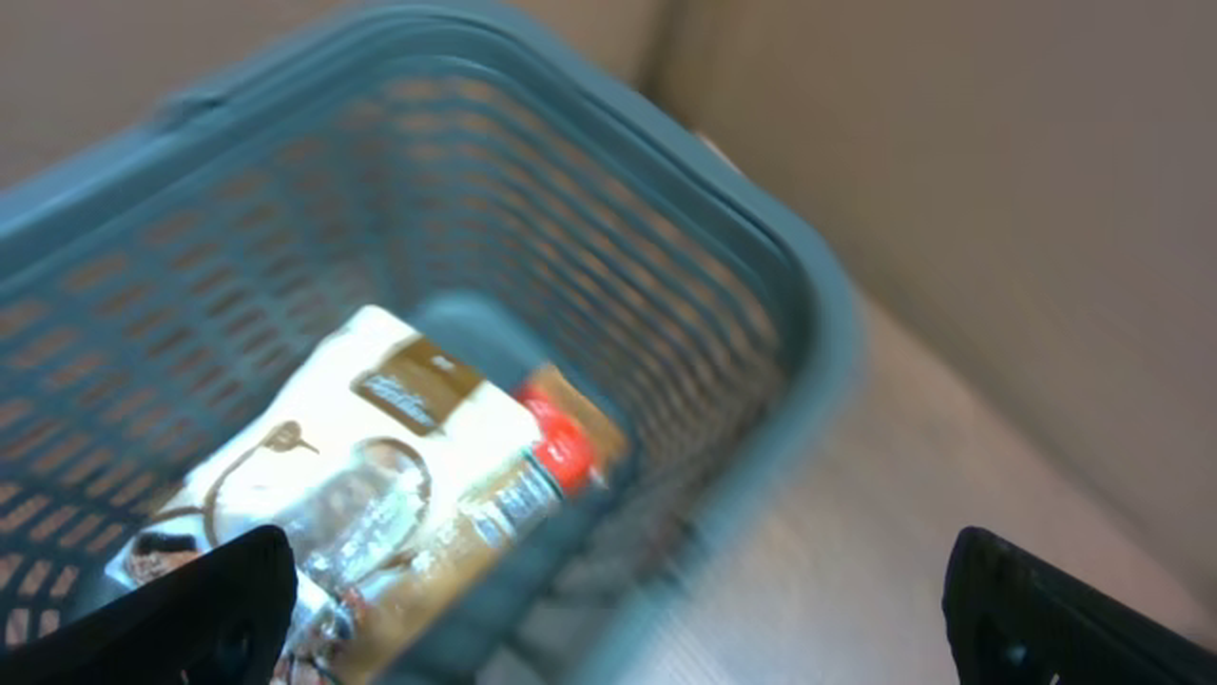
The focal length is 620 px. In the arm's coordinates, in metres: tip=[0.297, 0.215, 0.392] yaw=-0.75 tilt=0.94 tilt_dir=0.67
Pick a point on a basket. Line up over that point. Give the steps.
Basket: at (415, 168)
Going straight down, the gripper lands at: (499, 637)
Gap right in the picture ≈ -0.082 m
Gap up in the picture ≈ 0.265 m
Picture right, in the arm's axes = (cos(yaw), sin(yaw)) = (cos(-0.75), sin(-0.75)) = (0.732, -0.682)
Picture up, in the arm's axes = (-sin(yaw), cos(yaw)) = (0.682, 0.732)
Move = gap right × picture right + gap up × picture up = -0.082 × (0.732, -0.682) + 0.265 × (0.682, 0.732) = (0.121, 0.250) m
New position = tip + move = (0.297, 0.215) + (0.121, 0.250) = (0.418, 0.465) m
Distance to move = √(0.121² + 0.250²) = 0.278 m
Lined up to begin with (within 0.02 m)? 0.278 ≥ 0.02, so no
